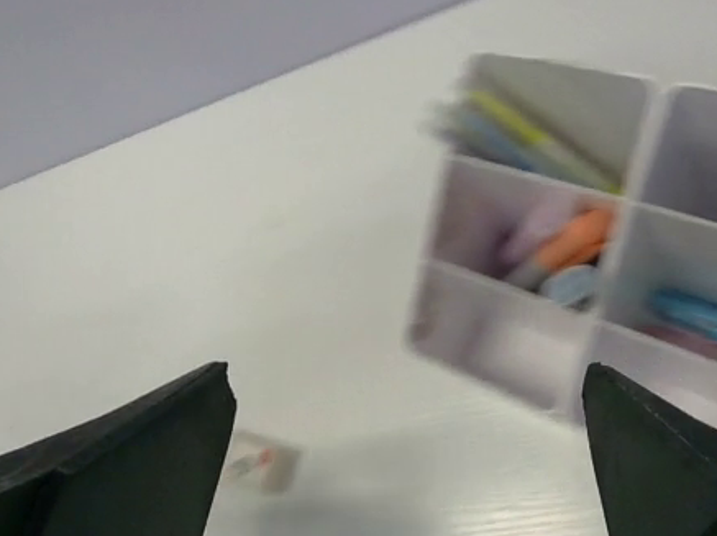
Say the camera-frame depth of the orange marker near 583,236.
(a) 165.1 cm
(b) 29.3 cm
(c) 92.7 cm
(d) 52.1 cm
b
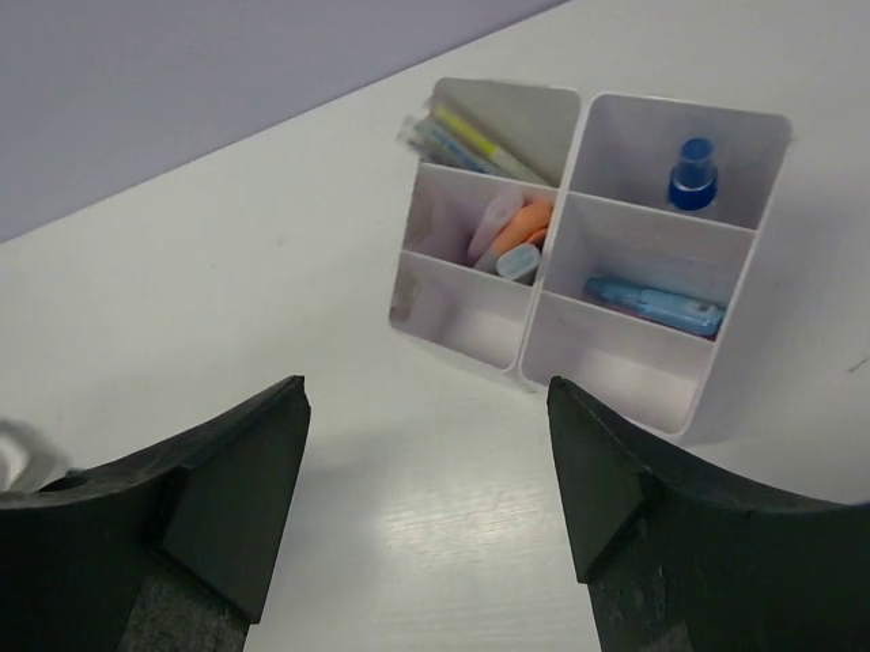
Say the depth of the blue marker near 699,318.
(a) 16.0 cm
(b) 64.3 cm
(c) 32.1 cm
c
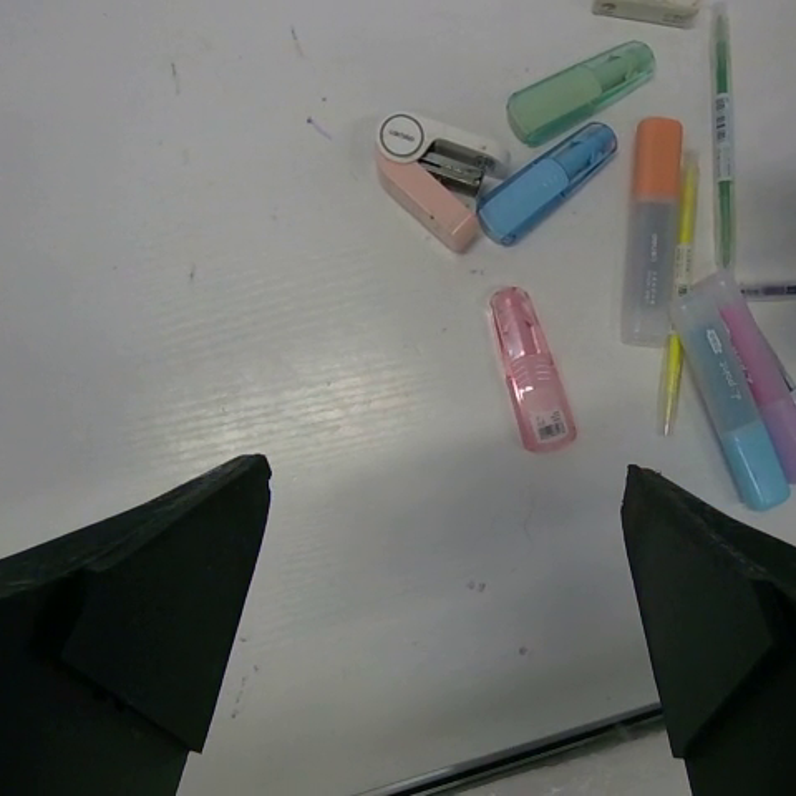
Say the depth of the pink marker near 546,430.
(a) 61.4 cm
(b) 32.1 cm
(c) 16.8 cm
b
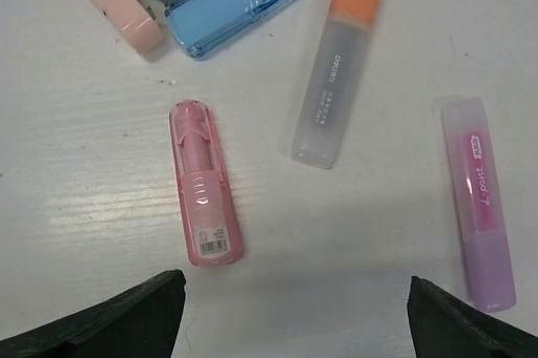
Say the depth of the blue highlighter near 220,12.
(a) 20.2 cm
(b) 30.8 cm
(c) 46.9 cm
a
